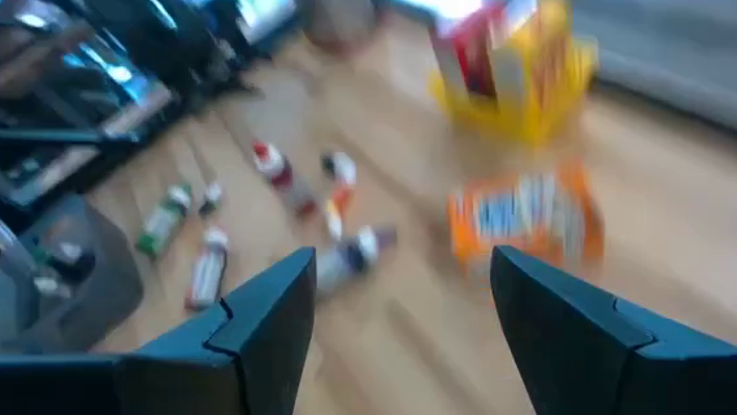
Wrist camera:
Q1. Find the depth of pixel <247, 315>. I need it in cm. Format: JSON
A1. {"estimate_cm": 6.9}

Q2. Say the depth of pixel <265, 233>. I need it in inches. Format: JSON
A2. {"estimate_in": 20.9}

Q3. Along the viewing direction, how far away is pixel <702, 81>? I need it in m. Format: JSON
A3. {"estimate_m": 0.416}

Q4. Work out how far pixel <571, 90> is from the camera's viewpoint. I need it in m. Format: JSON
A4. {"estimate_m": 0.420}

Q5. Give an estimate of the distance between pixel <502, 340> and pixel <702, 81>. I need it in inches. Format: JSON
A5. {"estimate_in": 13.2}

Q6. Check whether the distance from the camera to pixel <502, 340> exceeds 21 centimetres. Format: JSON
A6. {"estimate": true}

